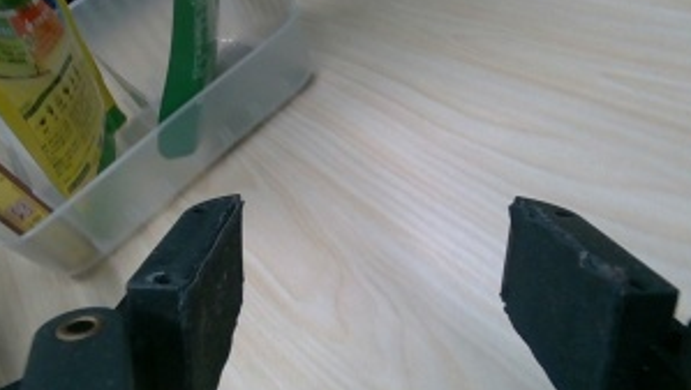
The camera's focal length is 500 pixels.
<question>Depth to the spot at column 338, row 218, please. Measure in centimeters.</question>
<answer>about 26.2 cm</answer>
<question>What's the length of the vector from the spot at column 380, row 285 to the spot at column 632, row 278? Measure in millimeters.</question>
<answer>about 161 mm</answer>
